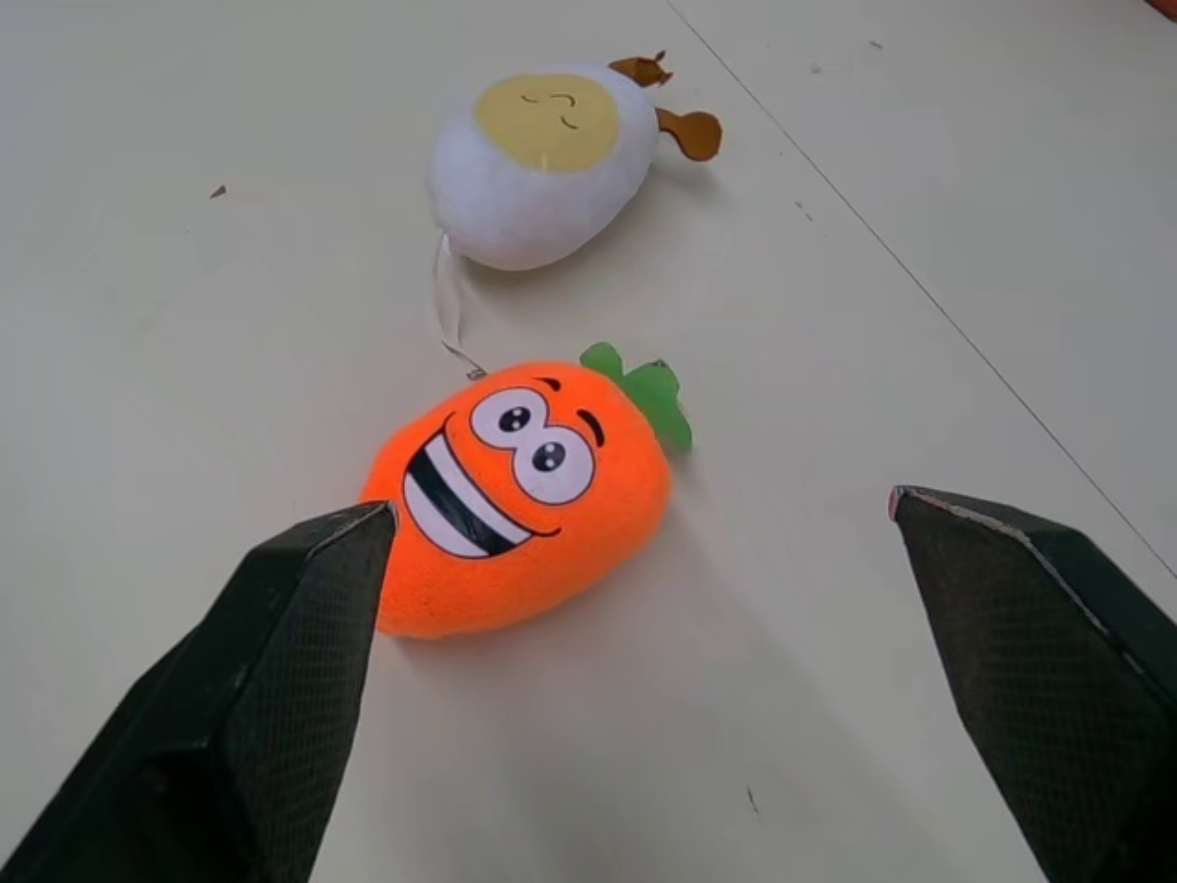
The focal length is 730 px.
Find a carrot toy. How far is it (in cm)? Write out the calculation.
Pixel: (525, 497)
Endpoints: (449, 398), (553, 606)
Span in the image = √((553 - 449)² + (606 - 398)²) = 233 px
Actual span ≈ 6.0 cm
Distance from the camera = focal length · actual span / span in the image = 730 · 6.0 / 233 = 18.8 cm
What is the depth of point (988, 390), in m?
0.293
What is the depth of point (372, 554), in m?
0.095
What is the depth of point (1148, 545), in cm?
27.7
